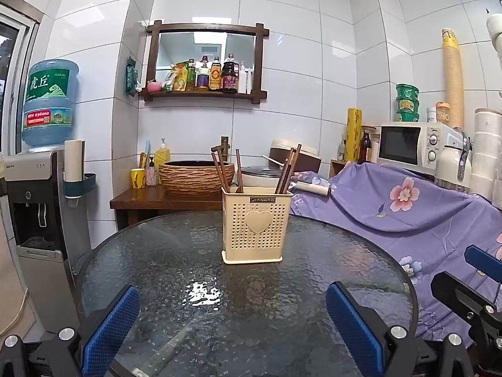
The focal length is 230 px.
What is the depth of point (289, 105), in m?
1.344
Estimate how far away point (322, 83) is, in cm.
131.0
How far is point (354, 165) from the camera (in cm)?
119.8
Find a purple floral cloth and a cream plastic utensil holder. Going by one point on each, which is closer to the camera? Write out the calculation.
Purple floral cloth: at (423, 213), depth ~ 66.8 cm
Cream plastic utensil holder: at (255, 230), depth ~ 47.8 cm
Comparison: 47.8 < 66.8
Answer: cream plastic utensil holder
